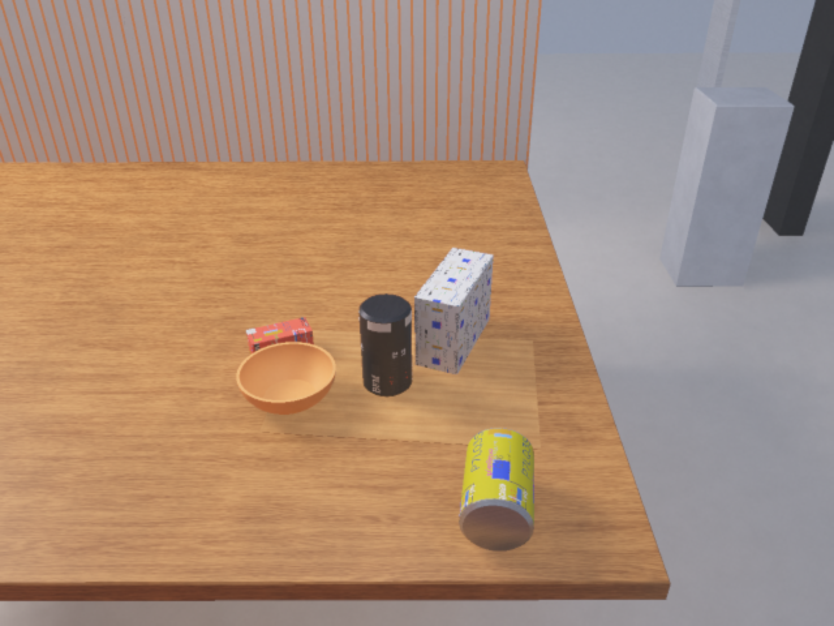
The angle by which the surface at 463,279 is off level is 0°.
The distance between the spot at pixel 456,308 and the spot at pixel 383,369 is 121 millimetres.
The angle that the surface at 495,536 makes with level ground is 90°.
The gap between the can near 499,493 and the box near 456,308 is 178 millimetres.
